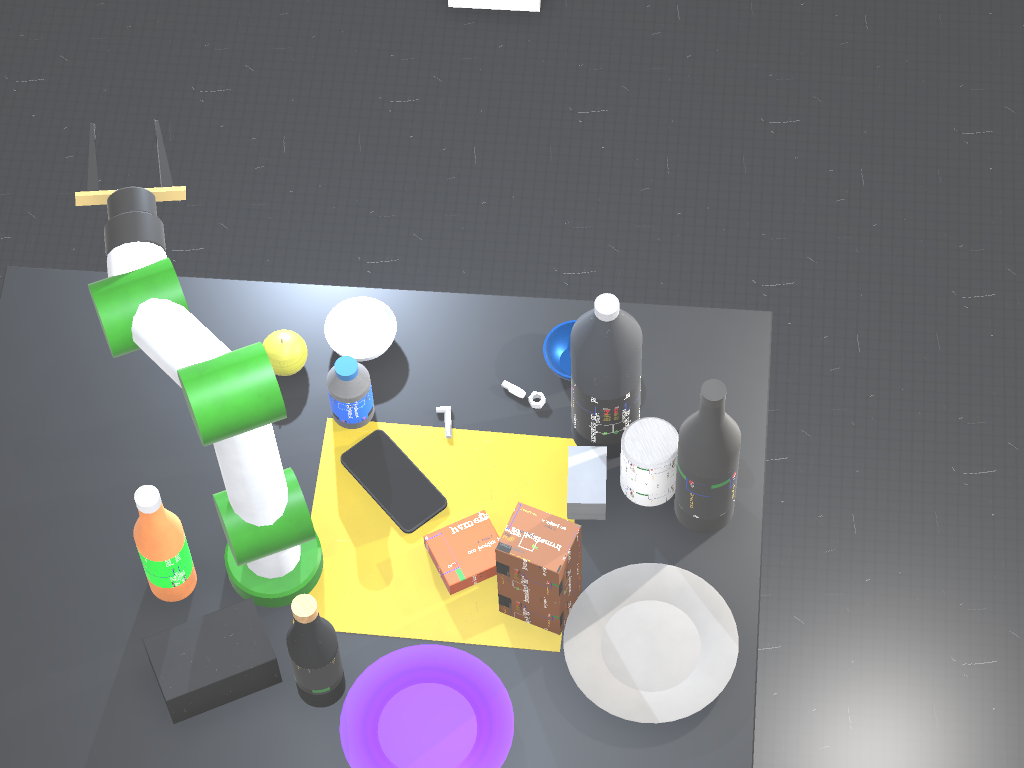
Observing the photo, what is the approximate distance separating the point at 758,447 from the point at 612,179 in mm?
1042

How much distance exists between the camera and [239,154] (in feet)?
14.506

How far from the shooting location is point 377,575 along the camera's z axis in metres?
3.358

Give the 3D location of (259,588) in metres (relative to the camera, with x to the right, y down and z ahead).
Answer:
(-0.314, 0.255, 3.314)

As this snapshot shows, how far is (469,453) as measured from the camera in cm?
344.1

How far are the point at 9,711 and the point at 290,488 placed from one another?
451 millimetres

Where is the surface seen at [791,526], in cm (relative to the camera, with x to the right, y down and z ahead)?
(42.5, 21.7, 405.3)

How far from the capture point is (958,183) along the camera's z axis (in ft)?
14.294

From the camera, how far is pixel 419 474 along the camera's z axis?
3419 mm

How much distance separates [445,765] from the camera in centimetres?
322.5

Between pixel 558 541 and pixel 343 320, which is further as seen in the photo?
pixel 343 320

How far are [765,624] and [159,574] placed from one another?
1.075 meters

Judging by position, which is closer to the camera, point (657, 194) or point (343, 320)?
point (343, 320)

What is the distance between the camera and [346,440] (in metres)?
3.456

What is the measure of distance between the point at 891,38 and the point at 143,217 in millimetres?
1750

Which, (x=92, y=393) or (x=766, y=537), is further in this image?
(x=766, y=537)

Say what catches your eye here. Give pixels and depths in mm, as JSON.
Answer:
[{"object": "hex key", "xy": [447, 419], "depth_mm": 3459}]

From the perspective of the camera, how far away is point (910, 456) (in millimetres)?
4108
